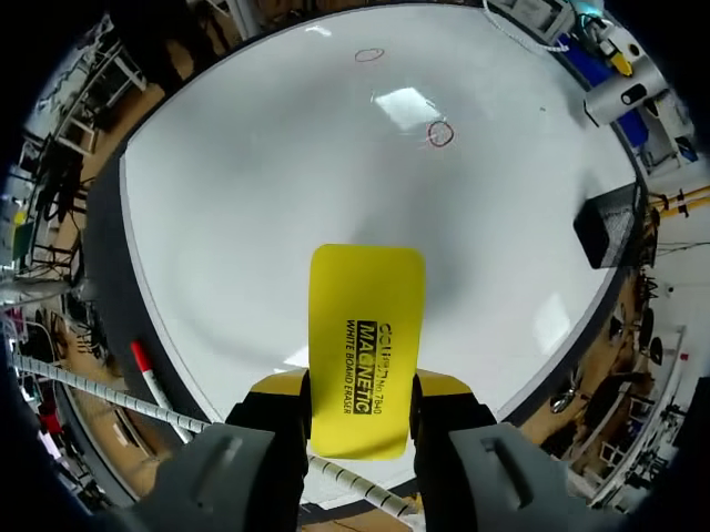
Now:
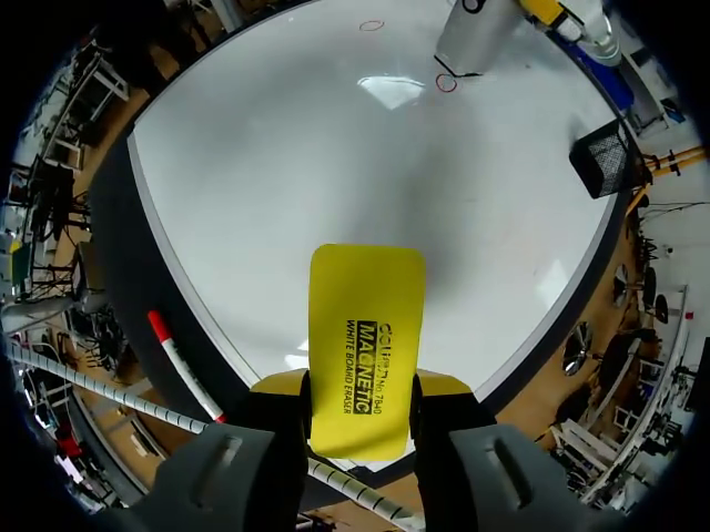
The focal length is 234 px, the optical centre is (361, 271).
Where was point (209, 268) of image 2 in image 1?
[180, 321]
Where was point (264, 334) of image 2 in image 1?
[227, 389]
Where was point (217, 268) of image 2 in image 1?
[187, 324]
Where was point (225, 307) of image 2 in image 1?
[194, 359]
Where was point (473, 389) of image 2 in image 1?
hidden
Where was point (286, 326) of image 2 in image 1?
[245, 387]
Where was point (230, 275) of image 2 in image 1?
[198, 332]
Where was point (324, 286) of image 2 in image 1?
moved
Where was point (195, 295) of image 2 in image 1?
[170, 341]
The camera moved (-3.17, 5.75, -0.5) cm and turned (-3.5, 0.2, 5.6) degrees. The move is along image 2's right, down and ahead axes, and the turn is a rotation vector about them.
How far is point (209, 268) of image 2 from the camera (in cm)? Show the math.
Same point in image 1: (180, 321)
Lens distortion: too large to triangulate
Depth ≈ 18.1 cm
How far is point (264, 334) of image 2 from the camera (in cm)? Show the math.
Same point in image 1: (227, 389)
Lens distortion: too large to triangulate
Depth ≈ 18.2 cm
